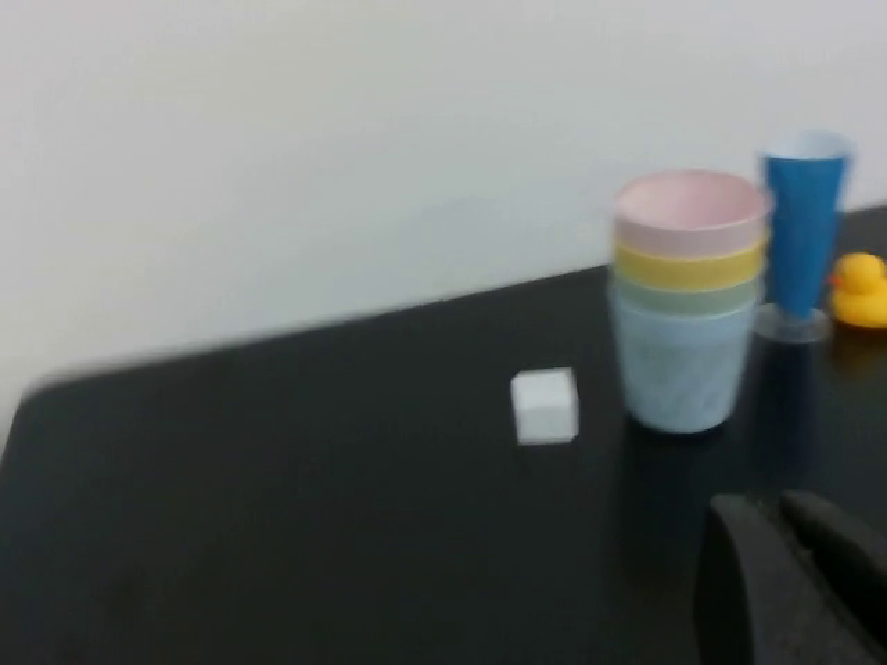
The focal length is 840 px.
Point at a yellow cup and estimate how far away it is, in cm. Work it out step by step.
Pixel: (725, 270)
Edge pixels: (617, 267), (764, 264)
Apparent size = √((764 - 617)² + (267 - 264)²) = 147 px
Actual size ≈ 7.4 cm
Depth = focal length · actual size / apparent size = 840 · 7.4 / 147 = 42.3 cm
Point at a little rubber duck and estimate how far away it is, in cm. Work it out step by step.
Pixel: (857, 280)
Edge pixels: (857, 252), (857, 326)
Apparent size = 326 - 252 = 74 px
Actual size ≈ 5.0 cm
Depth = focal length · actual size / apparent size = 840 · 5.0 / 74 = 56.8 cm
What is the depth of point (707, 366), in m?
0.461
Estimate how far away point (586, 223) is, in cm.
68.7
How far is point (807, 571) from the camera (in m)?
0.091
